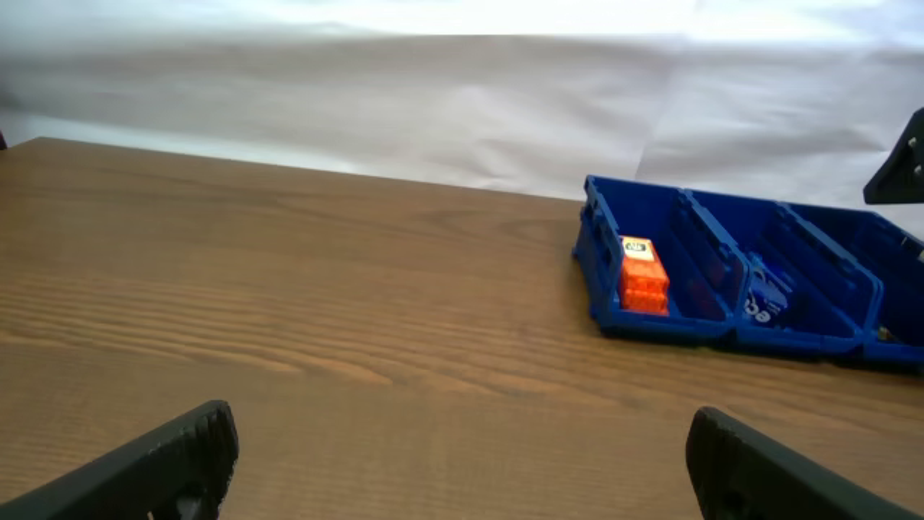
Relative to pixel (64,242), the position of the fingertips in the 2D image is lower.
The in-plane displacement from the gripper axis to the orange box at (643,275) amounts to 14.3 cm to the right and 11.3 cm down.
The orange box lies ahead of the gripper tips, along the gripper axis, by 28.6 cm.
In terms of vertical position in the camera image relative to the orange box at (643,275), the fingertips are further down.
